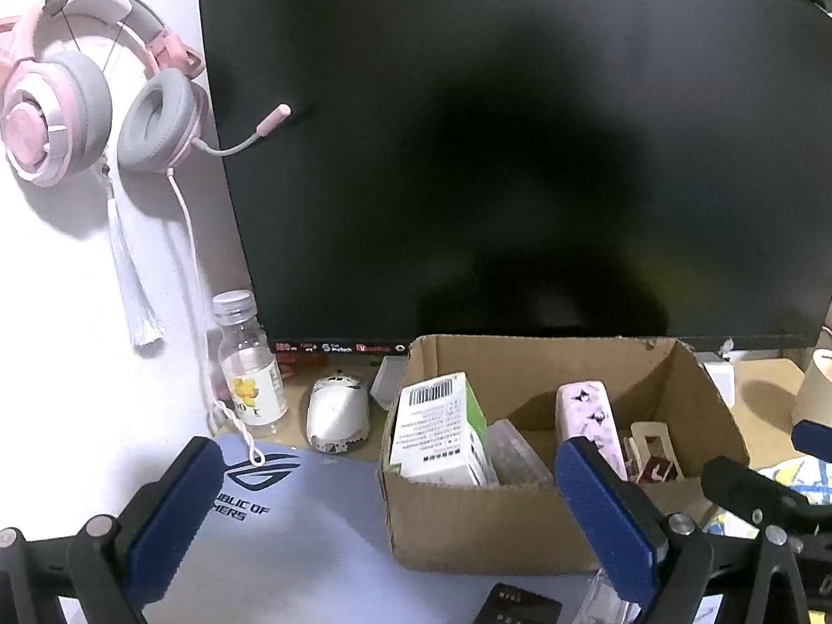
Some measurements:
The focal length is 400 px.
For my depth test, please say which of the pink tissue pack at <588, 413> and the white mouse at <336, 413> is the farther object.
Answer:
That would be the white mouse.
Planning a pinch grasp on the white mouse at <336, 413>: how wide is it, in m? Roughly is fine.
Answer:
0.06 meters, roughly.
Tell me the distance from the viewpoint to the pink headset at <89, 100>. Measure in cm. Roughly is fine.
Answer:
Roughly 16 centimeters from the viewpoint.
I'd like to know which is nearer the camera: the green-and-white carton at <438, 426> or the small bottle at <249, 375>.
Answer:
The green-and-white carton.
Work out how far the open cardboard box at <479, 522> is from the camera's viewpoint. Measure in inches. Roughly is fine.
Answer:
It's about 8 inches away.
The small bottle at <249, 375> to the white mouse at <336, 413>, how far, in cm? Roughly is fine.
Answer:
About 9 centimeters, straight-line.
